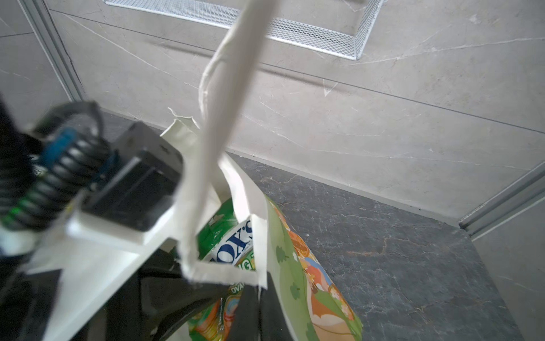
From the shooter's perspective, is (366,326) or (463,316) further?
(463,316)

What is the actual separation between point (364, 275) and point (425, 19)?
1.362 ft

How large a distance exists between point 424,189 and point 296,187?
0.320 meters

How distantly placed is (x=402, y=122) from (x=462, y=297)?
1.067 feet

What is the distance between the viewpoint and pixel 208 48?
42.9 cm

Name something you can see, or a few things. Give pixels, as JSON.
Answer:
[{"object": "white flower-printed paper bag", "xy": [290, 266]}]

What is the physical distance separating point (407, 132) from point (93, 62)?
2.733 feet

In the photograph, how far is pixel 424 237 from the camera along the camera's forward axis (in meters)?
0.428

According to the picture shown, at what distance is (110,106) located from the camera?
24.51 inches

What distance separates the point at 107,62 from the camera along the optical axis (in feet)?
1.735

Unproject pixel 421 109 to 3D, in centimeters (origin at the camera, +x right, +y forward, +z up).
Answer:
(31.8, 37.5, 11.4)

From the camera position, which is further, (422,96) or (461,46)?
(422,96)

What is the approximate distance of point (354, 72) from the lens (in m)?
0.373

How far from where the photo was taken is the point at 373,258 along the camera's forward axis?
0.376 metres

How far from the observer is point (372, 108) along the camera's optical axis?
0.401 m

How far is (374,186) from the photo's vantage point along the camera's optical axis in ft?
1.666

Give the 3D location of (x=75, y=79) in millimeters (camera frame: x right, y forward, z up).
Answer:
(-576, 594, 267)
